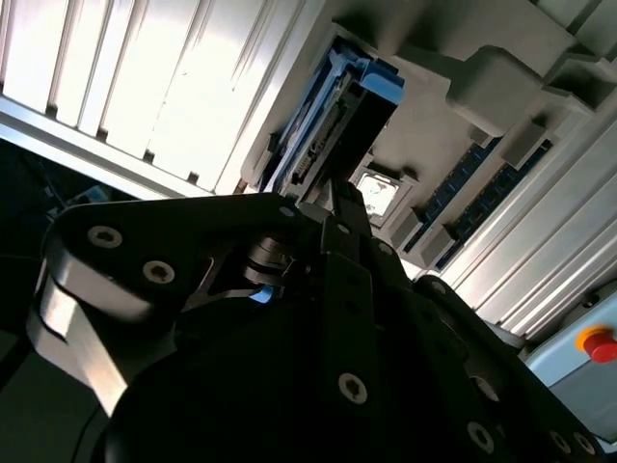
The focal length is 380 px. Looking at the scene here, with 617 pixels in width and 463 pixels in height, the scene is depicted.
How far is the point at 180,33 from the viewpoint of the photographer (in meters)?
0.274

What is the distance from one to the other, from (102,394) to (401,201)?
0.946 ft

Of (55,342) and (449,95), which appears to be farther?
(449,95)

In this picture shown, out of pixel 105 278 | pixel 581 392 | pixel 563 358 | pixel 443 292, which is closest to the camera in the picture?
pixel 105 278

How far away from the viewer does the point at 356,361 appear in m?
0.071

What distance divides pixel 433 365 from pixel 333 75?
148 millimetres

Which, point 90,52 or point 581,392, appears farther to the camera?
point 581,392

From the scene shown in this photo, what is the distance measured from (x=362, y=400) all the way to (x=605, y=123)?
363 millimetres

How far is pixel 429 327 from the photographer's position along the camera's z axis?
90 mm

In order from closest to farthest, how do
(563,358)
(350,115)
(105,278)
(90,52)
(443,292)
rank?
(105,278), (443,292), (350,115), (90,52), (563,358)

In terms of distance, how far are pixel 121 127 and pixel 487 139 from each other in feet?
0.944

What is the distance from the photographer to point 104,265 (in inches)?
2.70

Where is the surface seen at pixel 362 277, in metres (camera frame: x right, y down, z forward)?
(0.014, 0.012, 0.098)

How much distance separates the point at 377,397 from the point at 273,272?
0.182 feet

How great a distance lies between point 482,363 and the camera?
102mm

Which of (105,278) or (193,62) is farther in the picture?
(193,62)

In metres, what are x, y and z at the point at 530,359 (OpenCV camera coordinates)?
(0.241, 0.140, 0.407)

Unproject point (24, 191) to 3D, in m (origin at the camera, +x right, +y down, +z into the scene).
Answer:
(-0.905, -0.122, 1.206)

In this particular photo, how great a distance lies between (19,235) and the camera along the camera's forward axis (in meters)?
1.283

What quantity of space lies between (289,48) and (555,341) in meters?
0.388

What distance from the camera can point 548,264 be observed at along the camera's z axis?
0.381m

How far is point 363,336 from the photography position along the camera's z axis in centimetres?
7.9

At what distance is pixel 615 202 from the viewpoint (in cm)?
34.8
